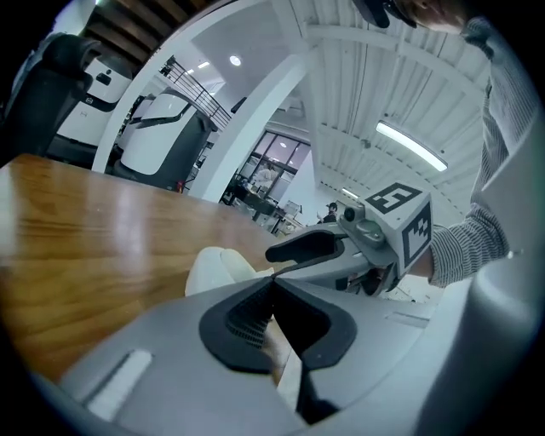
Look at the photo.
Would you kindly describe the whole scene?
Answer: A fisheye camera looks past a gripper's dark fingers towards a wooden surface, with a second gripper-like device carrying black-and-white square markers nearby. A person in a striped long-sleeved top is on the right. Behind them is a bright indoor space with a white ribbed ceiling, lights, white pillars and large windows.
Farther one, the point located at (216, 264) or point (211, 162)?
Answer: Point (211, 162).
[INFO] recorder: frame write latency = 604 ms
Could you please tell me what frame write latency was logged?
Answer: 604 ms
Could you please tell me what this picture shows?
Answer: It shows a tilted, wide-angle view from a gripper with black-tipped jaws, next to a wooden surface with a white object on it, while a person in a striped sleeve is at the right.
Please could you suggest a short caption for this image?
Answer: Grippers beside a wooden surface indoors
